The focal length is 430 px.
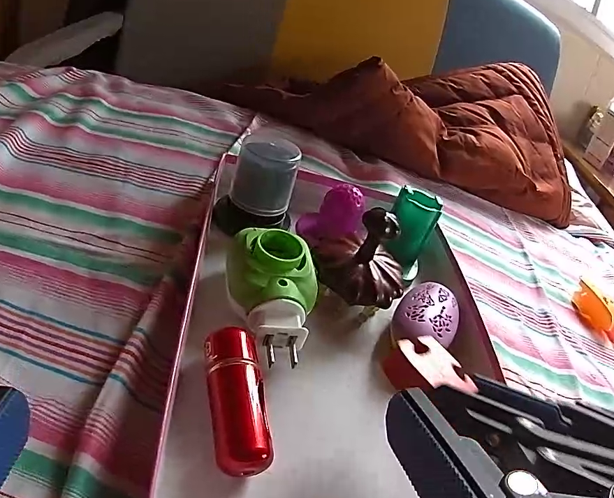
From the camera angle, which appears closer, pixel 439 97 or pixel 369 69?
pixel 369 69

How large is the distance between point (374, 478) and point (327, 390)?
56mm

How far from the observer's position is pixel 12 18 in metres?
1.00

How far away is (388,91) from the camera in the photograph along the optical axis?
1.508 feet

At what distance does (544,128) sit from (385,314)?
56.1 cm

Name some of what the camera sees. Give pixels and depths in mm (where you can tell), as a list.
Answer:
- red cylinder (238, 418): 171 mm
- orange toy (598, 310)

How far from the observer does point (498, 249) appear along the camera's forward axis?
0.45 m

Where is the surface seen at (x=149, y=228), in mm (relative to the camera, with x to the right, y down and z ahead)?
(-110, -15, 287)

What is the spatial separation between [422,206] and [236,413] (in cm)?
22.8

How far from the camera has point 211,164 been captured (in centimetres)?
37.7

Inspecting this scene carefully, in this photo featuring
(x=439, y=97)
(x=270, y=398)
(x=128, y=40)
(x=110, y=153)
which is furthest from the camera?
(x=128, y=40)

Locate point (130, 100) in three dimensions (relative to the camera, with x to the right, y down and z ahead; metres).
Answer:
(-0.196, -0.175, 0.442)

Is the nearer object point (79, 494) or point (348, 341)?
point (79, 494)

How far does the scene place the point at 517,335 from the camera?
34.1cm

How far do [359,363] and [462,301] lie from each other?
0.10 meters

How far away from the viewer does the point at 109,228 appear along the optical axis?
274 mm

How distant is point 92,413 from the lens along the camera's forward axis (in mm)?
158

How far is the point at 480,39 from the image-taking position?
0.94 metres
